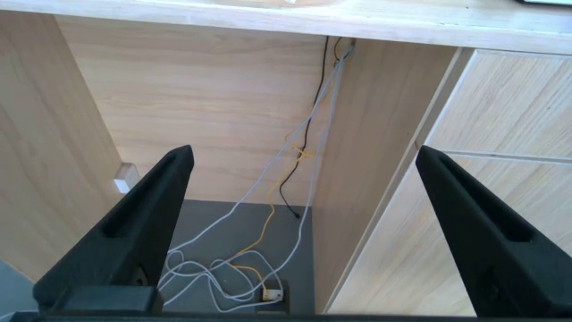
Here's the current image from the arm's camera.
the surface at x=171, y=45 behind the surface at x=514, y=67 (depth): 51.2 centimeters.
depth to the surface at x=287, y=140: 100.7 centimeters.
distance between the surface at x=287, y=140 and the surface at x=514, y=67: 76.6 centimeters.
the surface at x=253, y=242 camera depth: 114.0 centimeters.
